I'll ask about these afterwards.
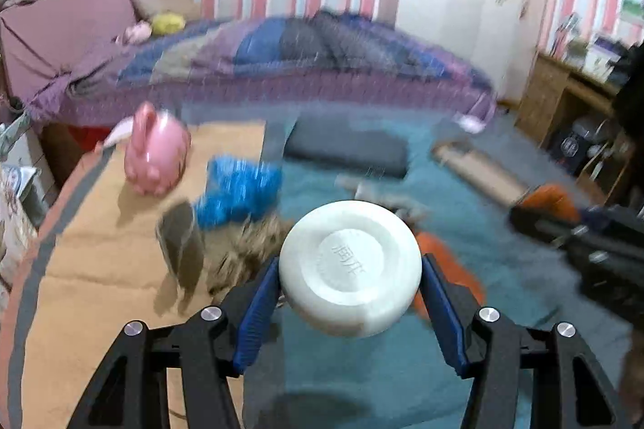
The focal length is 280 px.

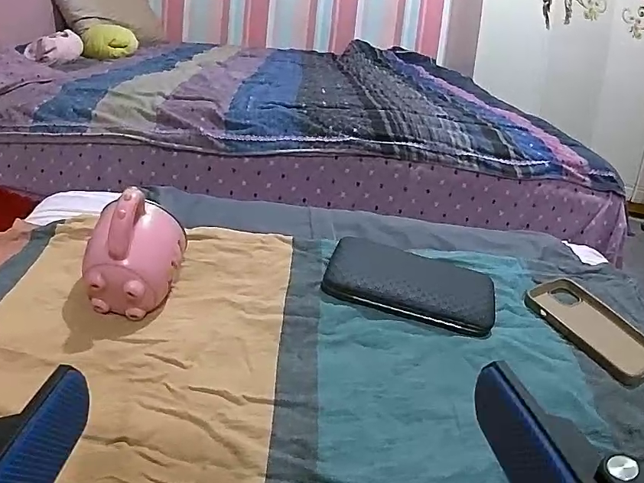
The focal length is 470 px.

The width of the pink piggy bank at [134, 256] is 7.3 centimeters.
